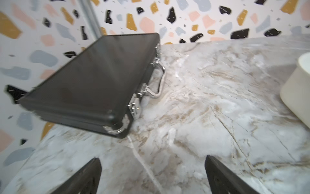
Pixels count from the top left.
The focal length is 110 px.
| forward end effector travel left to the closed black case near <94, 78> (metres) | 0.142 |
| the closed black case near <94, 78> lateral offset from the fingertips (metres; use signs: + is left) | +0.113 |
